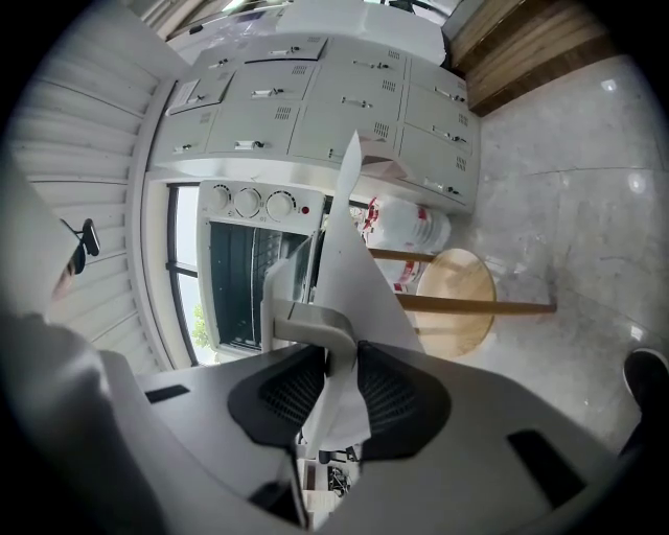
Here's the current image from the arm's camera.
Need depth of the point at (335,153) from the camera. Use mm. 595 mm
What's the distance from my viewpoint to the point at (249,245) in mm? 297 mm
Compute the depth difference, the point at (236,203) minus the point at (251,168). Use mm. -493 mm
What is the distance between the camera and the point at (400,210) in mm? 875 mm
